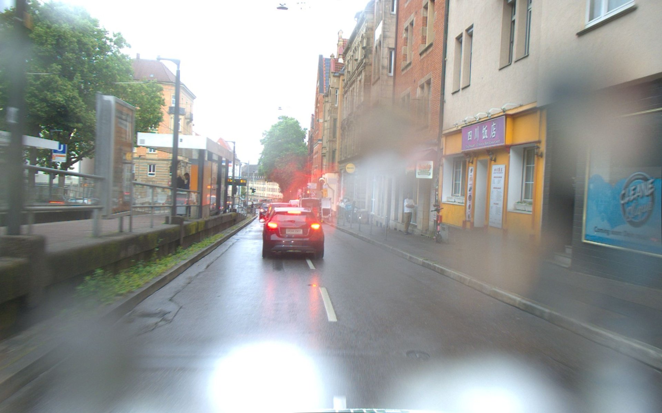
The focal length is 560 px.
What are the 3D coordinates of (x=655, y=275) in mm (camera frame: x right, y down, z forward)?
(5340, 1155, 9322)

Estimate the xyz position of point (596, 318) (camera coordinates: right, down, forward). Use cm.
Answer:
(341, 145, 731)

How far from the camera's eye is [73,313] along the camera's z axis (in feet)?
21.8

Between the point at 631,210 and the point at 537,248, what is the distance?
3517 mm

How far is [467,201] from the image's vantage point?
18.5m

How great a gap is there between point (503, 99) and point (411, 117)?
38.2ft

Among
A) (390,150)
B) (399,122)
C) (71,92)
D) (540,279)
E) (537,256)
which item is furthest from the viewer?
(71,92)

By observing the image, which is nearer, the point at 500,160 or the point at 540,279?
the point at 540,279

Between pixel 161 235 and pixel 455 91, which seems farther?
pixel 455 91

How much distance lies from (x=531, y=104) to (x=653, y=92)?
4811mm

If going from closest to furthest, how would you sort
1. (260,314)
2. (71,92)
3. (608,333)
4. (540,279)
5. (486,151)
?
(608,333) → (260,314) → (540,279) → (486,151) → (71,92)

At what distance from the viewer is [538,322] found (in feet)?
25.9

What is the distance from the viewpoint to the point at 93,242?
834 cm

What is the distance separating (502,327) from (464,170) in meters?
13.4

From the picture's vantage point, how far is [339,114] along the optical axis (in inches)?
2407

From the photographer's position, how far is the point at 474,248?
57.4ft

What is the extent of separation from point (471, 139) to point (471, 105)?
168 cm

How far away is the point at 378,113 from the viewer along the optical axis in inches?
1359

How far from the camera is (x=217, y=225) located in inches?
898

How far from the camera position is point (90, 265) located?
739cm

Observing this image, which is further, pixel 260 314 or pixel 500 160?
pixel 500 160

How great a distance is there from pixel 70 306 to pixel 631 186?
929cm

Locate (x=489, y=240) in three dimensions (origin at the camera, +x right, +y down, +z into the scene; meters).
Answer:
(4.53, 1.05, 16.43)
